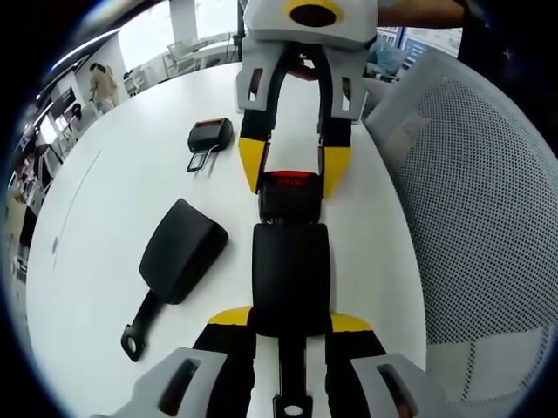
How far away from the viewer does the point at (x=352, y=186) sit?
0.183 metres
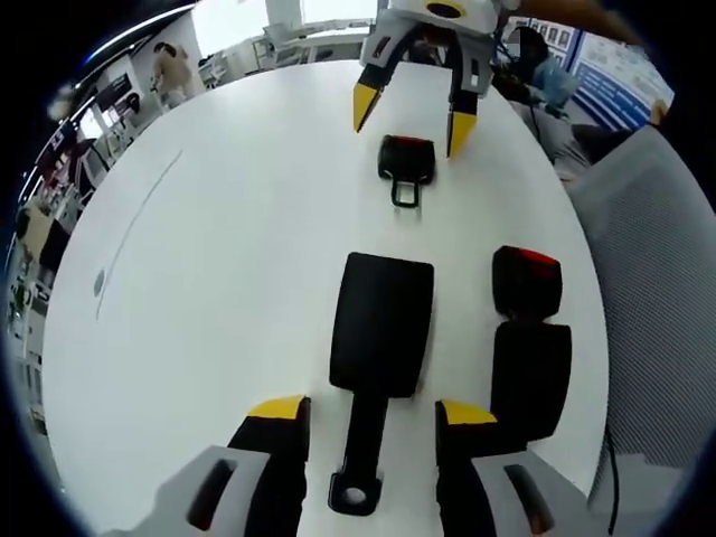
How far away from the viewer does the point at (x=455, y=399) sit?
0.131 metres
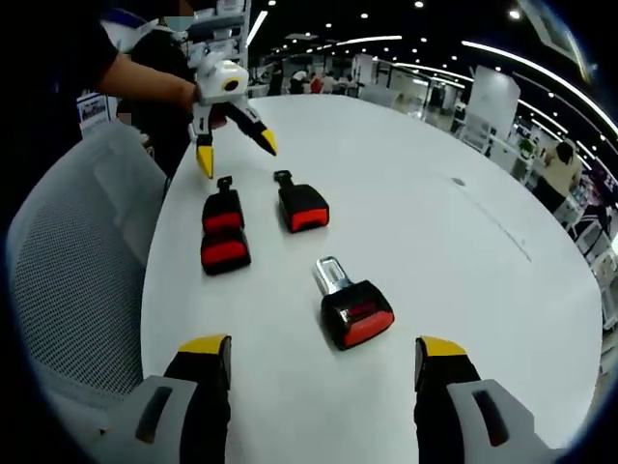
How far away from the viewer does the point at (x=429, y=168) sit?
0.417 metres
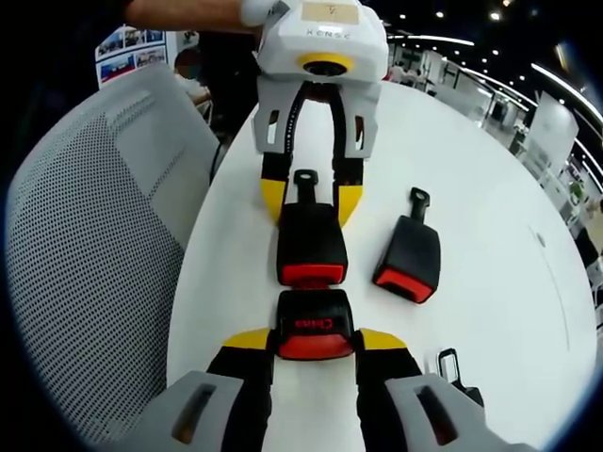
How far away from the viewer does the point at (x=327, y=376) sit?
0.113 metres
